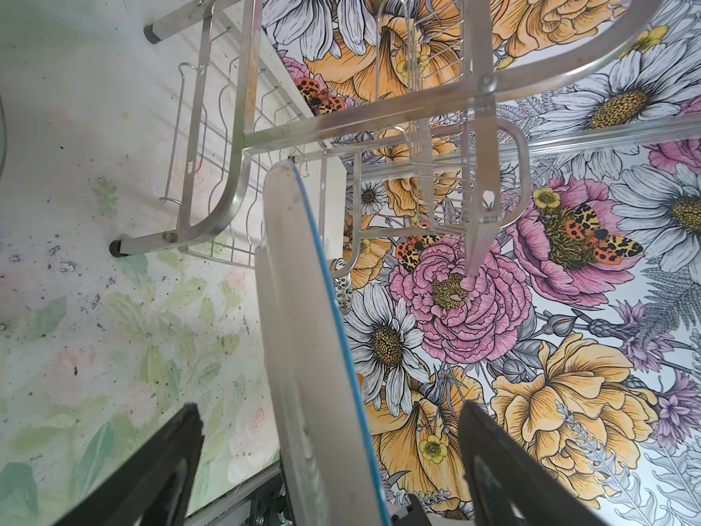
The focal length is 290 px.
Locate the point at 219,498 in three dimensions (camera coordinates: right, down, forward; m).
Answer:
(-0.180, 0.300, 0.402)

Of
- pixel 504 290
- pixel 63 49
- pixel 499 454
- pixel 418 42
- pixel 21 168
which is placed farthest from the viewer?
pixel 504 290

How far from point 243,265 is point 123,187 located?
7.72 inches

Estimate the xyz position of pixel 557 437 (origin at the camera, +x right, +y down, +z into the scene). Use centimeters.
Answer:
(46.3, 36.6, 70.9)

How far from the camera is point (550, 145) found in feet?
2.733

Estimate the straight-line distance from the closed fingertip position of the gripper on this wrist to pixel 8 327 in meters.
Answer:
0.265

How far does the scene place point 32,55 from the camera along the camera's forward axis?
21.3 cm

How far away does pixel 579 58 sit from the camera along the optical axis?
161mm

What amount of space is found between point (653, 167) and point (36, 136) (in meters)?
1.137

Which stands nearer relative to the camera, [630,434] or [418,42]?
[418,42]

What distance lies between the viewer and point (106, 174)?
26.5 centimetres

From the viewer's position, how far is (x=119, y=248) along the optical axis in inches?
10.74

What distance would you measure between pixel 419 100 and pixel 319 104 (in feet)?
2.052

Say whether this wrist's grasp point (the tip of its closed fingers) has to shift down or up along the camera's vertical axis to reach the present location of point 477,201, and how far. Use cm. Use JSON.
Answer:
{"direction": "up", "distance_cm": 8.2}

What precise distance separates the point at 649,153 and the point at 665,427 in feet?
1.922

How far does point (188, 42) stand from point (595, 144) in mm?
953

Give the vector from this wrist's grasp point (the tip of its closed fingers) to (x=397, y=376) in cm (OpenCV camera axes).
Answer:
(13.4, 24.6, 74.4)

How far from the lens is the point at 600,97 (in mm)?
704

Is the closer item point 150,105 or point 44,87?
point 44,87

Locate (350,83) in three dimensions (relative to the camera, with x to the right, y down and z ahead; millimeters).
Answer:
(-3, -386, 666)

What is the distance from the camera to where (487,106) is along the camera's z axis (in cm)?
17.7

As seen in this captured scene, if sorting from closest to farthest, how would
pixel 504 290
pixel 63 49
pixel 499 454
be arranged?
1. pixel 499 454
2. pixel 63 49
3. pixel 504 290

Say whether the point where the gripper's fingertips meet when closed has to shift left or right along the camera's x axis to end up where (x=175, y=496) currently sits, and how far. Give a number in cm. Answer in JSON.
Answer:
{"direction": "left", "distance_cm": 4.0}

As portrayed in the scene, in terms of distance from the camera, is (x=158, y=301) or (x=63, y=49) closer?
(x=63, y=49)

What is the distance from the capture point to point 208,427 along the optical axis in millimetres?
379

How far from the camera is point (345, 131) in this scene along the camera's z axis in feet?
0.670

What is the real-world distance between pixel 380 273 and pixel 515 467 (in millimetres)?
847
